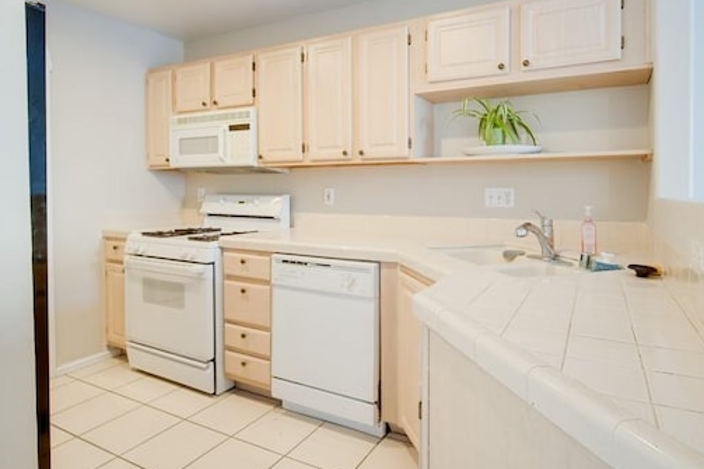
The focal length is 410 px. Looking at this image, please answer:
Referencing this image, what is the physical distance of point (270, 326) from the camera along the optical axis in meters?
2.26

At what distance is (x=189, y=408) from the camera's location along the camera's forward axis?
2345mm

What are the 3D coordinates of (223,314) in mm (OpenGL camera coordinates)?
(-730, -452, -2443)

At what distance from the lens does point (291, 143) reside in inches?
102

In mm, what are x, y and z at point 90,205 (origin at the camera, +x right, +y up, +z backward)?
(-1796, 213, -2976)

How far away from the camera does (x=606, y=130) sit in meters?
1.98

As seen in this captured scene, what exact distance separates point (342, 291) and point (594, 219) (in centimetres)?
135

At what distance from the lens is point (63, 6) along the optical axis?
2.75m

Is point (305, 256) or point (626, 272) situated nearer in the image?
point (626, 272)

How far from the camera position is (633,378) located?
57 centimetres

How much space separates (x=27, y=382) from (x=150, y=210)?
268 cm

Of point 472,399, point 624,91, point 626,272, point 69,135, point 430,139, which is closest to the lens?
point 472,399

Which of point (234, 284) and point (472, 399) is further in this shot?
point (234, 284)

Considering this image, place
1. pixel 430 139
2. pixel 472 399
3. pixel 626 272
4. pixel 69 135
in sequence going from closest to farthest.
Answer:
1. pixel 472 399
2. pixel 626 272
3. pixel 430 139
4. pixel 69 135

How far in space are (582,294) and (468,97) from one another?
149 cm

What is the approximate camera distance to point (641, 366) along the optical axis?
0.61 metres

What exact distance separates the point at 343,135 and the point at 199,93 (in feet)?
4.03

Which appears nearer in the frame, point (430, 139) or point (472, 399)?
point (472, 399)

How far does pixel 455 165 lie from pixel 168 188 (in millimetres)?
2367

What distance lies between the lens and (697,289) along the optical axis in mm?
874

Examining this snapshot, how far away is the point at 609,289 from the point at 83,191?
10.4 feet

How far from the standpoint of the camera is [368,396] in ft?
6.43

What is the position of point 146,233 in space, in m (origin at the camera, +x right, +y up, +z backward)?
(-1.32, 0.02, -2.76)
